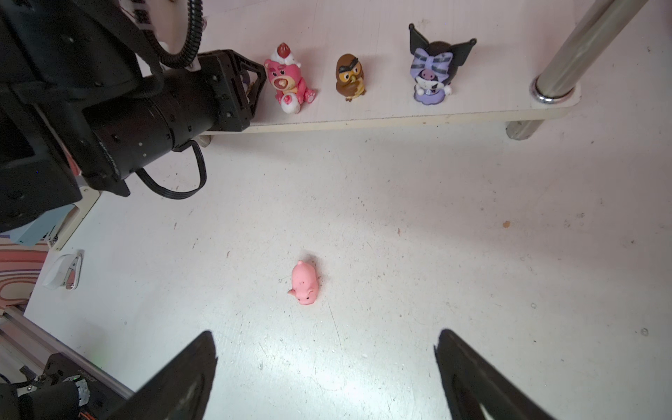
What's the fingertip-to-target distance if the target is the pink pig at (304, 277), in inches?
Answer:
7.7 inches
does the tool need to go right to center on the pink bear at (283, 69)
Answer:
no
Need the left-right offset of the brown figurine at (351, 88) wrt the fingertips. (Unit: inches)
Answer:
right 1.0 inches
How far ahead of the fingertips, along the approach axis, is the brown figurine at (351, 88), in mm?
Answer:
217 millimeters
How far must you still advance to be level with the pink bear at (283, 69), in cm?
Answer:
22.6 centimeters
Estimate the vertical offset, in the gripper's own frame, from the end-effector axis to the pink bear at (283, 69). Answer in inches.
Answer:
up 4.0 inches
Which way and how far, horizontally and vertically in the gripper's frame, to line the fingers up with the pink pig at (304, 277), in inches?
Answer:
left 1.0 inches, down 4.3 inches
